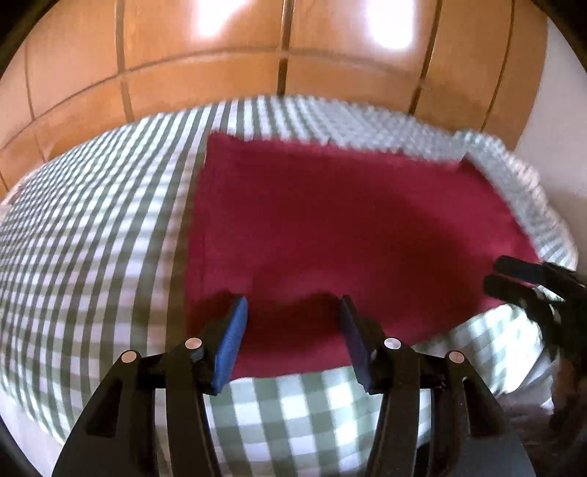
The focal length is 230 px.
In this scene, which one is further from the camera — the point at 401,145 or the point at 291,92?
the point at 291,92

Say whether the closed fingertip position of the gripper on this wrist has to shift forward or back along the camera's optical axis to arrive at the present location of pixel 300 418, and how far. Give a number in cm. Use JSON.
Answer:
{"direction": "back", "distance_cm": 2.5}

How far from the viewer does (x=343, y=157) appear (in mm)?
256

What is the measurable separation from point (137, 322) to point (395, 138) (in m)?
0.487

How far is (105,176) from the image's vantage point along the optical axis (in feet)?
0.826

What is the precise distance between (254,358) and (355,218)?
13.8 centimetres

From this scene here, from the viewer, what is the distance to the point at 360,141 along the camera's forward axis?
1.131 feet

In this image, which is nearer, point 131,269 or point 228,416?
point 228,416

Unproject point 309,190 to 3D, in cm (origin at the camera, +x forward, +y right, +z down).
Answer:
(20.4, 1.5, -5.0)

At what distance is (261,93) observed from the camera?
1.464ft

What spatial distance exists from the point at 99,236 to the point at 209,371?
8.74 inches

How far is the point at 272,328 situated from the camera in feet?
0.412

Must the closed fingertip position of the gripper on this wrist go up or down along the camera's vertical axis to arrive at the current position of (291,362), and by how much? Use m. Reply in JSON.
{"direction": "down", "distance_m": 0.032}

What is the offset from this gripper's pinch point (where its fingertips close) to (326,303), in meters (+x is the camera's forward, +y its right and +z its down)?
(0.008, 0.021, 0.002)

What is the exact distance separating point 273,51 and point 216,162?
0.387 metres

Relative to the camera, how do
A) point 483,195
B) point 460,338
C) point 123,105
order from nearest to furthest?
point 460,338, point 483,195, point 123,105

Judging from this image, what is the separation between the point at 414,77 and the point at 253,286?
26.57 inches

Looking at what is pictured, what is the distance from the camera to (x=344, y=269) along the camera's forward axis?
0.512 feet

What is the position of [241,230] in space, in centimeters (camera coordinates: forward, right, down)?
(16.2, -3.8, -1.1)

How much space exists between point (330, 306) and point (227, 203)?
113 millimetres

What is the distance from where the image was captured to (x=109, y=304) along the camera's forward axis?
134 millimetres

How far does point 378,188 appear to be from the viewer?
22.3 cm

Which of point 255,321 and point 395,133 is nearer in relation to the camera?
point 255,321

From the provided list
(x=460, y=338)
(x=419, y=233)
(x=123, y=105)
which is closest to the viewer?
(x=460, y=338)

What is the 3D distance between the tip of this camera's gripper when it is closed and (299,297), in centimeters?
0.9

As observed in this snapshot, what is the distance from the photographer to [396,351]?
0.231 ft

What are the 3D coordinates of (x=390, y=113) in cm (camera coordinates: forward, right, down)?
(44.7, 23.6, -31.8)
